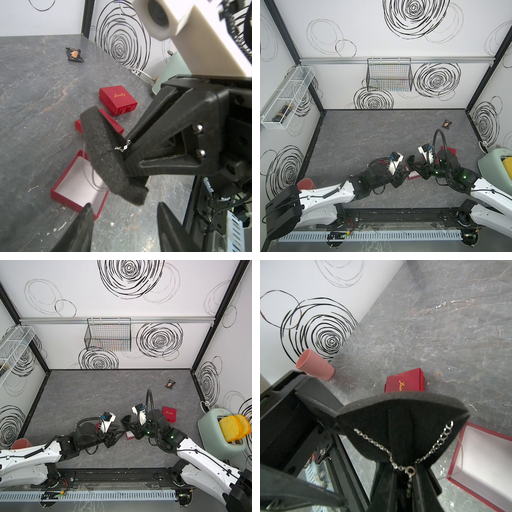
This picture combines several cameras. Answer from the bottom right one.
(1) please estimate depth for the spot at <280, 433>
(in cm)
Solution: 13.0 cm
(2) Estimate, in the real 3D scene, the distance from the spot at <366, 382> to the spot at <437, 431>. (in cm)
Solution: 37.5 cm
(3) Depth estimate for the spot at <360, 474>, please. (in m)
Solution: 0.311 m
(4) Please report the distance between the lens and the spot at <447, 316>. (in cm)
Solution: 34.7 cm
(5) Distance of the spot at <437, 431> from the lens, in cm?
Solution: 7.3 cm
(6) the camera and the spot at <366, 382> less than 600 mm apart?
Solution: yes
